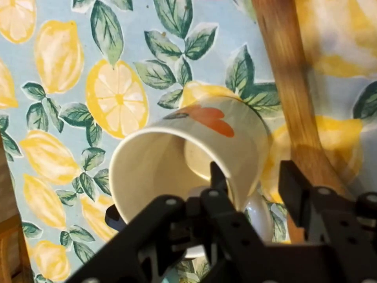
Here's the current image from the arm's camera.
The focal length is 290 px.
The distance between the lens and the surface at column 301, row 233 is 0.22 metres.
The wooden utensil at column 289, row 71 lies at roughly 0.19 metres from the camera.
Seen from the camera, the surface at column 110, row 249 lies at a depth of 0.09 metres.
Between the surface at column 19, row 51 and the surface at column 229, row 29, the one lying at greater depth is the surface at column 19, row 51.
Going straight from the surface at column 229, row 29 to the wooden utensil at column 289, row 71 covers 0.05 metres.
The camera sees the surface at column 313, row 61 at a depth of 0.19 metres.
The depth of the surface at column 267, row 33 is 0.19 metres.
